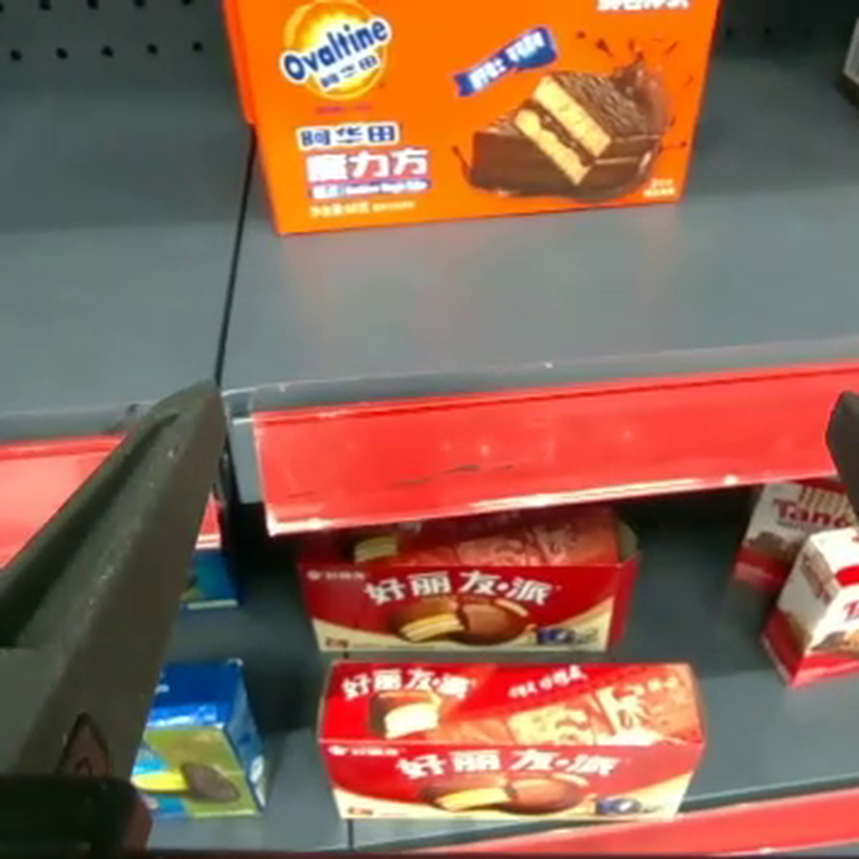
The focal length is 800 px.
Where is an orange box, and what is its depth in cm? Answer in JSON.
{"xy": [477, 102], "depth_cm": 27.8}
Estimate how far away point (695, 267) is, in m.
0.29
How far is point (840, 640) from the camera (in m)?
0.53
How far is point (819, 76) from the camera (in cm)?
42.0
